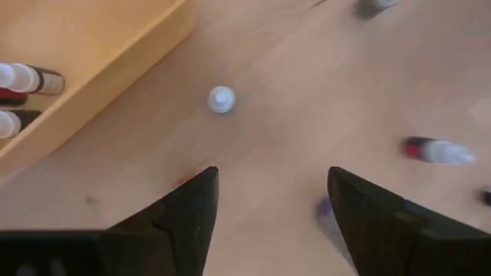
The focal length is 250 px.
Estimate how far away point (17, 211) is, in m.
0.193
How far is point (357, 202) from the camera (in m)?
0.075
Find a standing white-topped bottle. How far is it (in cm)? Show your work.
Position in the image: (222, 99)
Endpoints: (208, 99), (235, 99)
Apparent size = 235 − 208 = 27 px
Physical size ≈ 1.8 cm
Depth = focal length × physical size ÷ apparent size = 250 × 1.8 ÷ 27 = 16.7 cm
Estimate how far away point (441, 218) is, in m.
0.061
